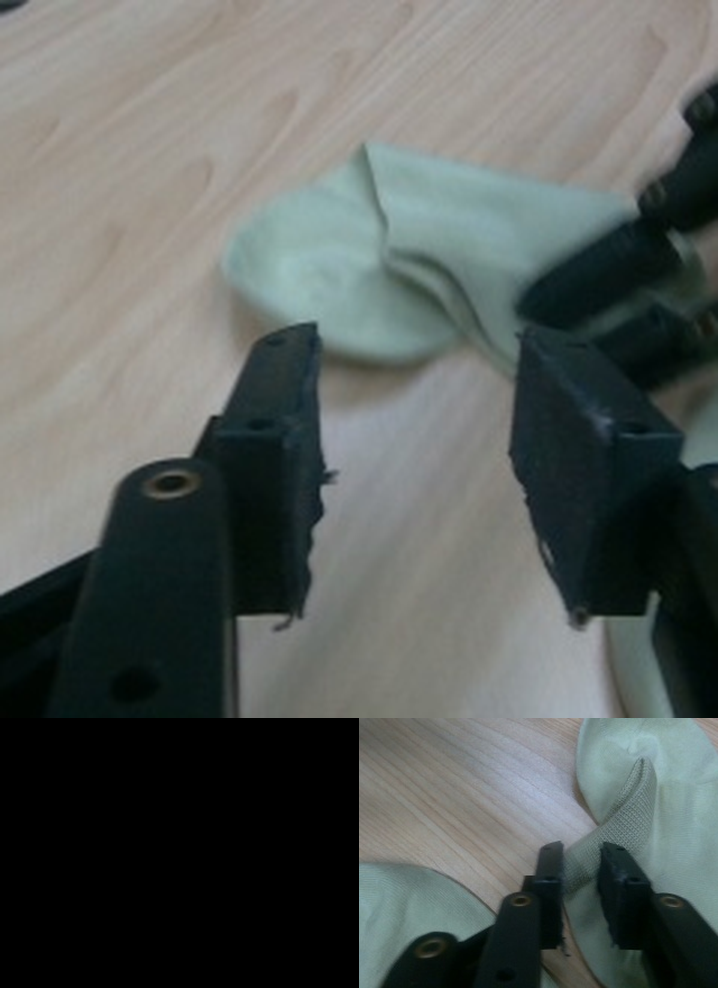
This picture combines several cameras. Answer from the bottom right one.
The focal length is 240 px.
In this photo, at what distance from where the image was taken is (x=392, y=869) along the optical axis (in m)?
0.112

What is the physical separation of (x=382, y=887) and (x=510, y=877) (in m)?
0.053

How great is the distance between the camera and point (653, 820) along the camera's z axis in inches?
3.88

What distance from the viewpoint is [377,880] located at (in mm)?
108

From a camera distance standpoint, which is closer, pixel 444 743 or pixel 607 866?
pixel 607 866

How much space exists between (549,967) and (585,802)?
2.95 inches

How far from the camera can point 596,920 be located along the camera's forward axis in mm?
91

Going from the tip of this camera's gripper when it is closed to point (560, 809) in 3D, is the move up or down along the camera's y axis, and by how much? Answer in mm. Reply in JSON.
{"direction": "up", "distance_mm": 28}

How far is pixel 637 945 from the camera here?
7.3 centimetres

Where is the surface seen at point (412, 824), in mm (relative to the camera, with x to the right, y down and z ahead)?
(-61, -14, 122)

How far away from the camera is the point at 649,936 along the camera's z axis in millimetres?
69

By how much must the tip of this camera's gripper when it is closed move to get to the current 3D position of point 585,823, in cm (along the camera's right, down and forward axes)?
(0.5, -2.0, 0.2)

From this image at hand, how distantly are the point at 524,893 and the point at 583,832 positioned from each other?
0.166ft

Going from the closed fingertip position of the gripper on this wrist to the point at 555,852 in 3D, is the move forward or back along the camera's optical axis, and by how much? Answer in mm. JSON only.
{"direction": "back", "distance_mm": 21}

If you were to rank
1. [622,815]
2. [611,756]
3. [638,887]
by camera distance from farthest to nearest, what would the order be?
[611,756] > [622,815] > [638,887]

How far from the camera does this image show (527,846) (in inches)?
4.61

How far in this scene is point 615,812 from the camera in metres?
0.096

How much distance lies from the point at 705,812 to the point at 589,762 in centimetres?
5.6

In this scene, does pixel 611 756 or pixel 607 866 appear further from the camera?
pixel 611 756

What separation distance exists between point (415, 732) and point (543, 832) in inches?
3.59

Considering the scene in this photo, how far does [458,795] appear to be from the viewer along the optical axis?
0.413 ft

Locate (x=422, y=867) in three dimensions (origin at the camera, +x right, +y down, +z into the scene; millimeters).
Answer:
(-53, 6, 116)

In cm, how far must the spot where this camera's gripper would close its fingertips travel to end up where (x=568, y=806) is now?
3.2

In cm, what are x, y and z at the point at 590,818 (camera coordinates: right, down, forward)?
(2.5, -1.6, 11.3)

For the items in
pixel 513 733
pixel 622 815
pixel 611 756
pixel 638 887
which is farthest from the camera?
pixel 513 733

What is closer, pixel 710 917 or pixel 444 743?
pixel 710 917
